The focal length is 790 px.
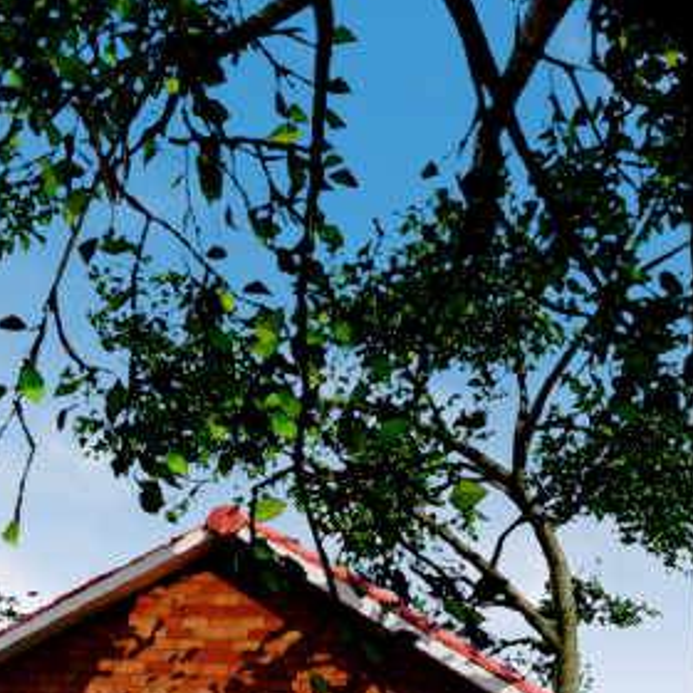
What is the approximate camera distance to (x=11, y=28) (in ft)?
22.9

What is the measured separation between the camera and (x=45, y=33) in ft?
23.4

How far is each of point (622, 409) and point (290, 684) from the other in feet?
17.8

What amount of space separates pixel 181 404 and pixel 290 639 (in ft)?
17.8

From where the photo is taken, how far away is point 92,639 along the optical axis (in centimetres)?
827

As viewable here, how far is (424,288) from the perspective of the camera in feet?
55.5

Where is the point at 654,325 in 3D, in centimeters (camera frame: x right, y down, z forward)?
(139, -6, 358)

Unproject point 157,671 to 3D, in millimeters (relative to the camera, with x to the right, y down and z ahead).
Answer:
(-1976, 3432, 7856)

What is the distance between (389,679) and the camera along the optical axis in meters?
7.19

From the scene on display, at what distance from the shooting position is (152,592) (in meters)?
8.43

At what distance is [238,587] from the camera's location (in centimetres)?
819

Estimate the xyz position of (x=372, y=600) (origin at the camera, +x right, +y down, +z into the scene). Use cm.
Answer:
(27, 269, 793)

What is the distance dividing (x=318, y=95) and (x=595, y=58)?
7.96 feet

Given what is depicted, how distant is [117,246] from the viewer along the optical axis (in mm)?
2691

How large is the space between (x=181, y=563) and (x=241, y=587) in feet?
2.46

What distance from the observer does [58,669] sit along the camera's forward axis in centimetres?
816
